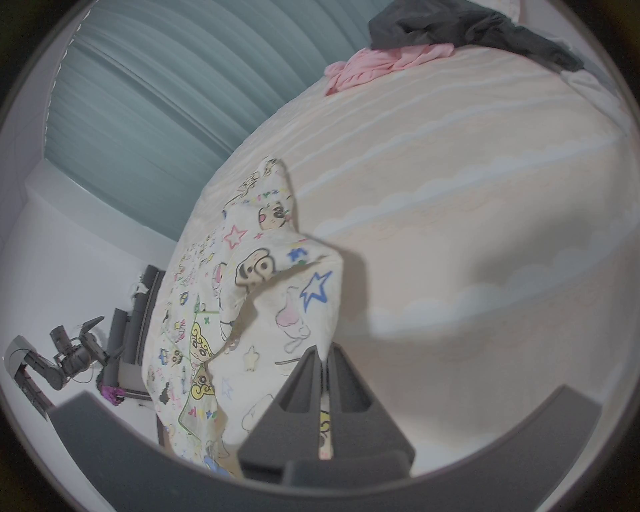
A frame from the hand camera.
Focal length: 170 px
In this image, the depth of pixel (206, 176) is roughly 135.5 centimetres.
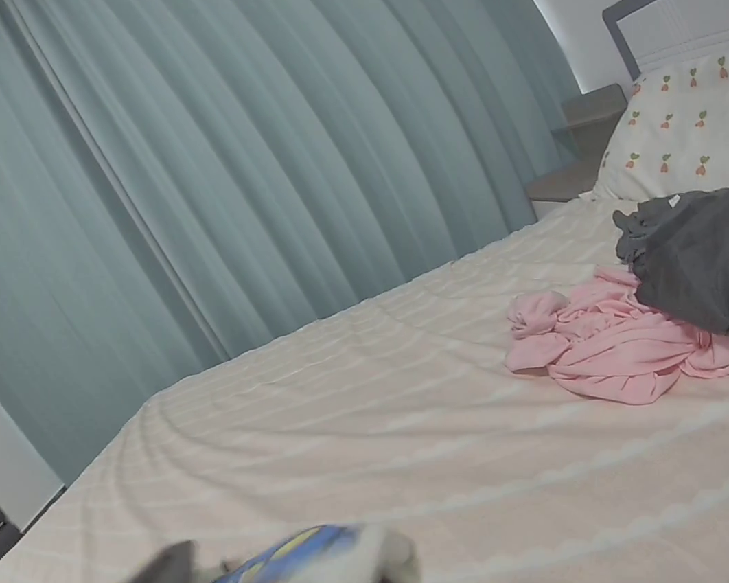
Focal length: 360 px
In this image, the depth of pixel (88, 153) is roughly 112.5 centimetres.
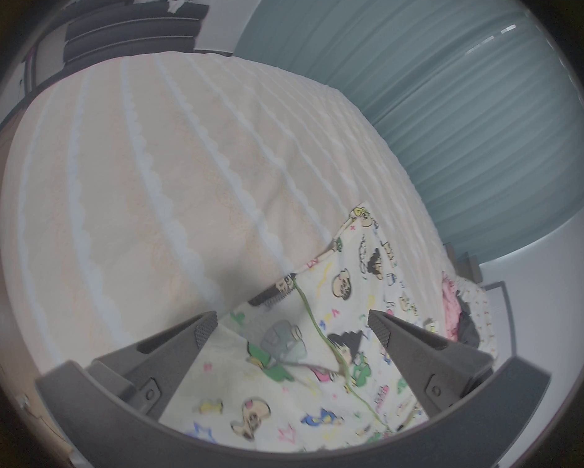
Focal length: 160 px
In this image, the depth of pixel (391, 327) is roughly 6.3 centimetres.
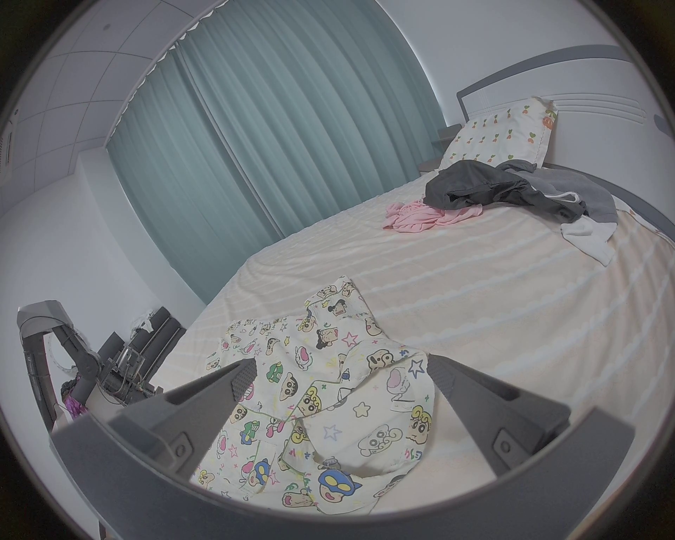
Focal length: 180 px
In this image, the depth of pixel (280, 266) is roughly 88.1 centimetres.
